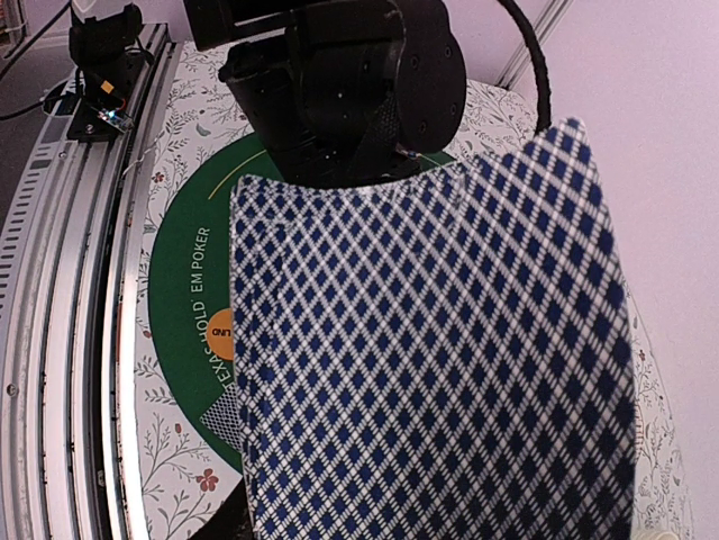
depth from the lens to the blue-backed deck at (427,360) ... 6.5 cm
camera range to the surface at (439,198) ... 7.1 cm
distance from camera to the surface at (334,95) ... 14.5 cm
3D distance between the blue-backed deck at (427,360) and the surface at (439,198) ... 3.0 cm
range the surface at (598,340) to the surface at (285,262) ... 5.7 cm
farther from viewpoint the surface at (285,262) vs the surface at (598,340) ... the surface at (285,262)
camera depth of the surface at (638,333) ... 49.7 cm
